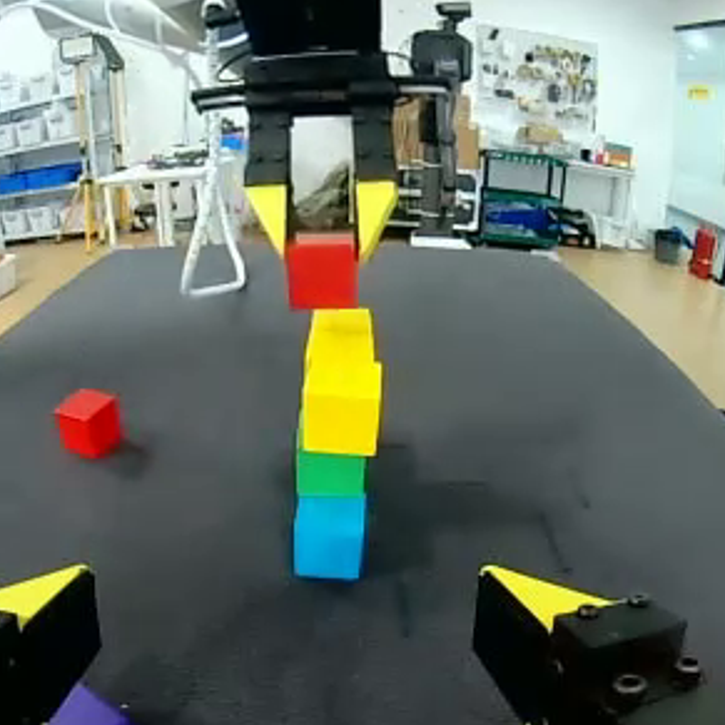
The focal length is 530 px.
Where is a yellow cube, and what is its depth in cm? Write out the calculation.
Location: (342, 397)
Edges: (341, 364), (341, 452)
Span in pixels = 452 - 364 = 88 px
Actual span: about 3.5 cm
Depth = focal length * actual span / span in pixels = 530 * 3.5 / 88 = 21.1 cm
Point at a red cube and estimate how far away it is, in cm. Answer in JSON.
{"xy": [85, 419], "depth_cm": 29.8}
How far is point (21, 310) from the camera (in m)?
2.743
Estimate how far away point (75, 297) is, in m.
0.586
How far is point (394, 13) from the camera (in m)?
3.501
